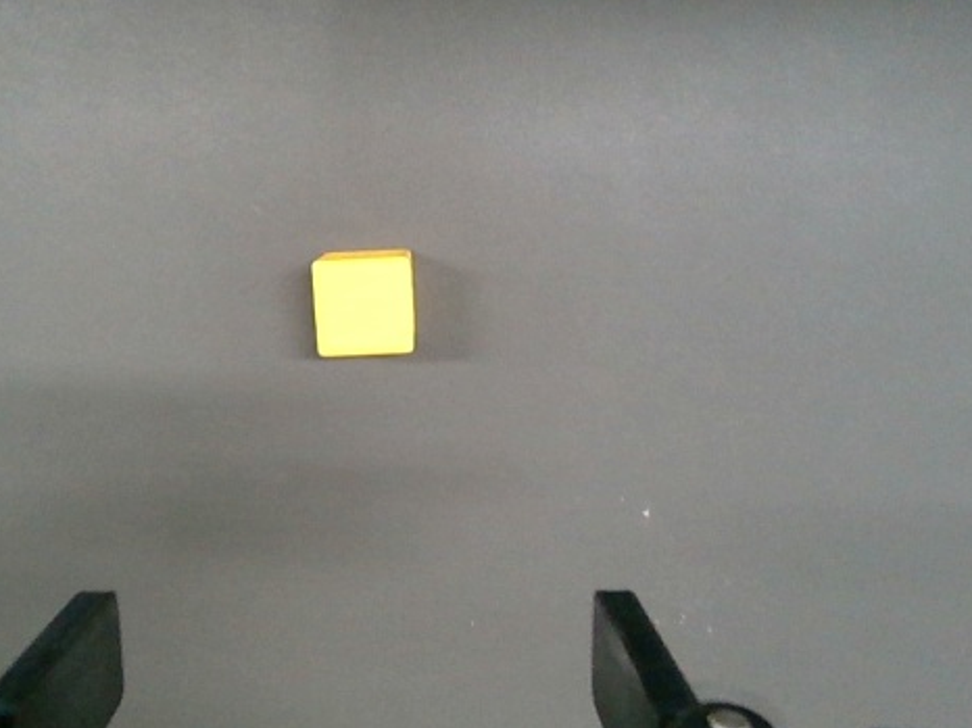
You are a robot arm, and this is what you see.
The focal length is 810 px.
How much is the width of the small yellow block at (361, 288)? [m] 0.05 m, roughly.
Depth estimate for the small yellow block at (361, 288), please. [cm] It's 42 cm away.
